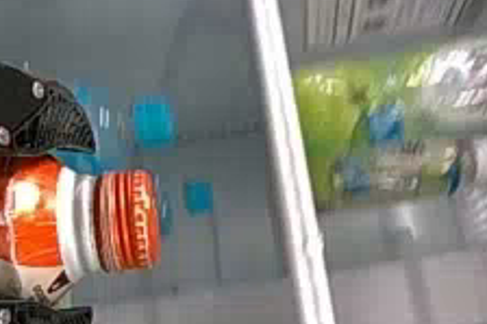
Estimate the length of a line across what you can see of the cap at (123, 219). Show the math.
True size ≈ 2.1 cm
Endpoints: (94, 222), (157, 217)
Size in pixels = √((157 - 94)² + (222 - 217)²) = 63 px
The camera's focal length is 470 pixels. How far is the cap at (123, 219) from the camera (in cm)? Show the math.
Depth = focal length × true size / size in pixels = 470 × 2.1 / 63 = 15.7 cm
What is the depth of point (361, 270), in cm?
54.3
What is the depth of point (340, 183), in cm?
40.7
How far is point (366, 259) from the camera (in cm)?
56.9
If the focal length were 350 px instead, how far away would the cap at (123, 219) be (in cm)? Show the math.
Depth = focal length × true size / size in pixels = 350 × 2.1 / 63 = 11.7 cm
